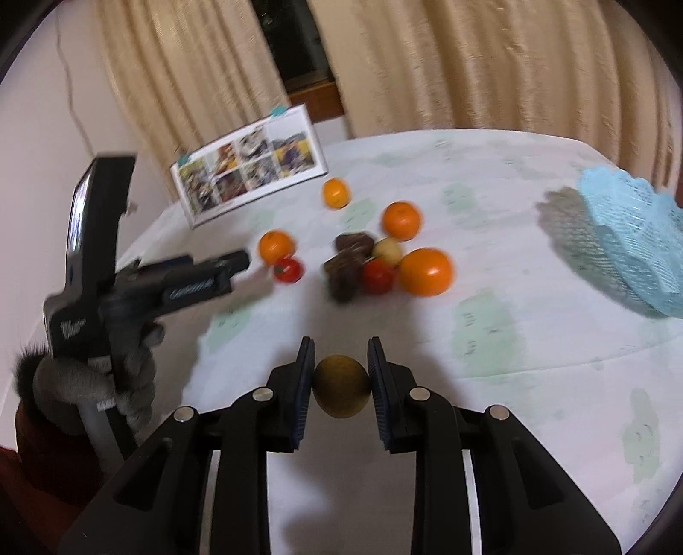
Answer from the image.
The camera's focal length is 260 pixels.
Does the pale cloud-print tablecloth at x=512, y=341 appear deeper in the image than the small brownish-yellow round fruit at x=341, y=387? Yes.
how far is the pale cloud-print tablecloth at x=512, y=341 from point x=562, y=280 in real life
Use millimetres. I get 80 mm.
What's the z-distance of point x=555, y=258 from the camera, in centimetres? Looks like 17.3 cm.
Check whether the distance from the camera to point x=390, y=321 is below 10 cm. No.
